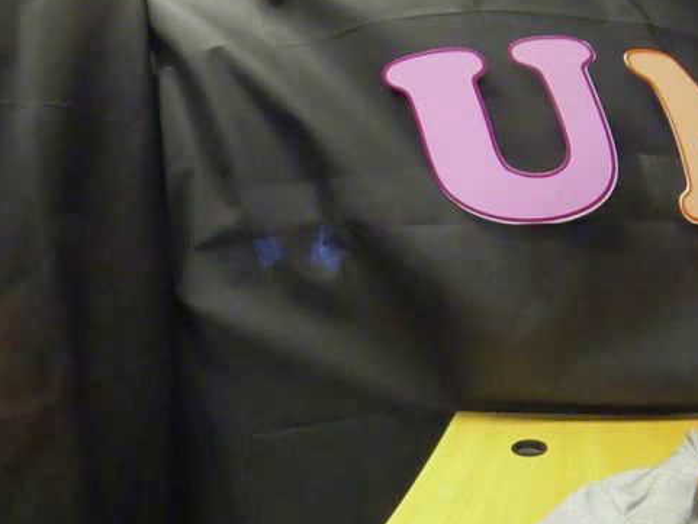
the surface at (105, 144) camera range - 556 millimetres
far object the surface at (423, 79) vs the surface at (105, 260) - the surface at (423, 79)
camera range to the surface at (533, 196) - 664 millimetres
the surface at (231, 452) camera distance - 728 millimetres
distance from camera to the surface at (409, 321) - 746 millimetres
